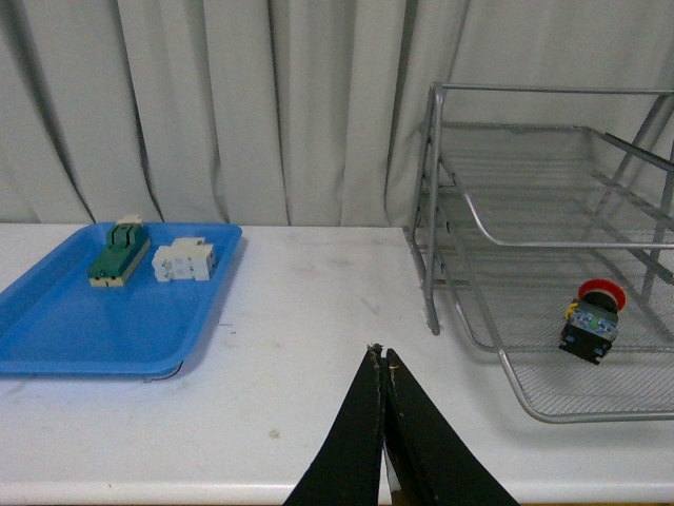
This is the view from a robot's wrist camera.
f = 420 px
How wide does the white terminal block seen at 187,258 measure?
Close to 8.3 centimeters.
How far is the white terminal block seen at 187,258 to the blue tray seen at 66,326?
16.9 centimeters
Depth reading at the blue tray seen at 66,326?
52.2 centimeters or so.
